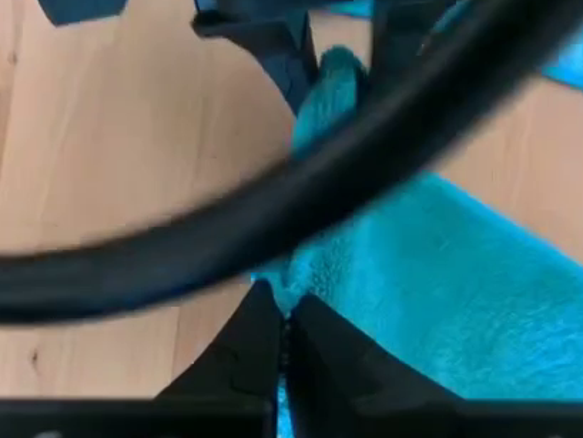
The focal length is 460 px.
**For this image, determine the depth of the spot at pixel (515, 221).
Options: 31.6 centimeters | 44.7 centimeters | 63.1 centimeters | 22.3 centimeters**
22.3 centimeters

**Guess how far the spot at pixel (387, 278) is from the lens.
Options: 20.9 centimeters | 32.6 centimeters**
20.9 centimeters

**How far apart are the spot at pixel (193, 97) and the spot at pixel (575, 268) in real space, point to point?
Options: 33.3 centimeters | 18.9 centimeters**
18.9 centimeters

**How far back from the lens is the spot at pixel (160, 96)?
Options: 6.7 centimeters | 21.6 centimeters | 12.0 centimeters | 3.7 centimeters**
21.6 centimeters

**how far away is the spot at pixel (262, 109) from the spot at pixel (32, 104)
Options: 18.1 centimeters | 11.2 centimeters**
11.2 centimeters

**What distance is the spot at pixel (32, 104) from the camera at?
Options: 32.0 centimeters | 74.1 centimeters | 48.7 centimeters | 21.1 centimeters**
21.1 centimeters

**Say how far the spot at pixel (515, 221) is from the spot at pixel (160, 96).
Options: 28.8 centimeters | 17.5 centimeters**
17.5 centimeters

